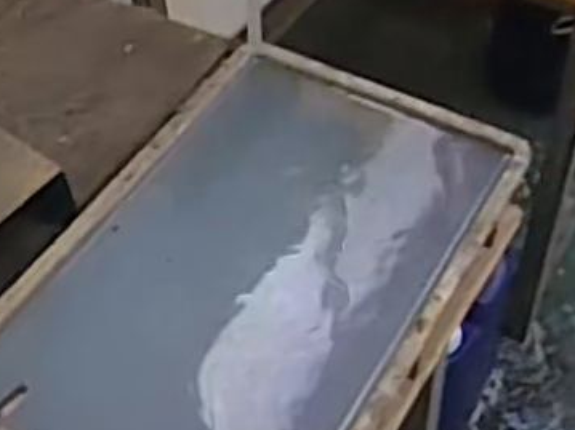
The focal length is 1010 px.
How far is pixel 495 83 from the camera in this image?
221.0 centimetres

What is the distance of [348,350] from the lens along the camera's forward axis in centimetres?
73.4

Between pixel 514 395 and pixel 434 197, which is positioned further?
pixel 514 395

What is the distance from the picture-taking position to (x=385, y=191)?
2.810 ft

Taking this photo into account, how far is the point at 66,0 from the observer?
116.2 cm

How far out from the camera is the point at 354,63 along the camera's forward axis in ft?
7.062

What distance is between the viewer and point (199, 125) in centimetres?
89.5

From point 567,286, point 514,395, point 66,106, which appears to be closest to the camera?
point 66,106

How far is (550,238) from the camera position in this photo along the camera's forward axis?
64.10 inches

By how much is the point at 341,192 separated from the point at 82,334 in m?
0.245

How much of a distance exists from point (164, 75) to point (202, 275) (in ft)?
0.970

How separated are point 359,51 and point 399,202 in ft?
4.423

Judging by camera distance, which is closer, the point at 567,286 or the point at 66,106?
the point at 66,106

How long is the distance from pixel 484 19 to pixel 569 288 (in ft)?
1.897

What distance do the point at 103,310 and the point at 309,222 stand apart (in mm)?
181

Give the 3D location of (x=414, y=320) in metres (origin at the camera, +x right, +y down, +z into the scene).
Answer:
(0.094, 0.077, 0.743)

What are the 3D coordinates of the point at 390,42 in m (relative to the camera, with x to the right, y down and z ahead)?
(0.217, -0.364, 2.113)

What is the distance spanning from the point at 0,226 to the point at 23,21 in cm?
37.1

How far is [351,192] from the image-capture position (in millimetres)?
866

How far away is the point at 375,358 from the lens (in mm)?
722

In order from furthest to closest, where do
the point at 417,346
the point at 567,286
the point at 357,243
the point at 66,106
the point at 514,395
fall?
the point at 567,286, the point at 514,395, the point at 66,106, the point at 357,243, the point at 417,346

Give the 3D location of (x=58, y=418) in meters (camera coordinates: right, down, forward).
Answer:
(-0.161, 0.144, 0.740)
